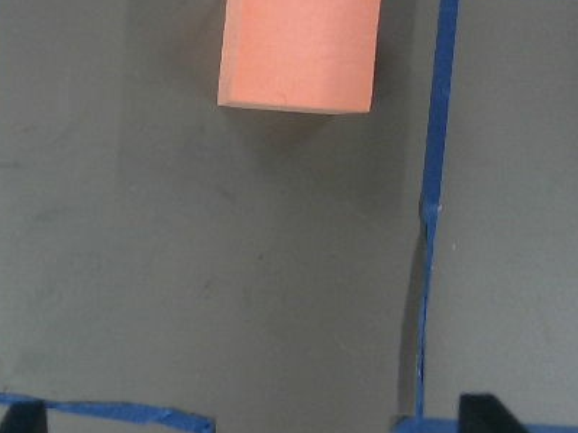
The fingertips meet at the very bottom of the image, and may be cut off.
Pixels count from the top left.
Aiming the tool tip at the orange block without moving forward requires 30 mm right and 109 mm up.
The orange block has a depth from the camera of 285 mm.
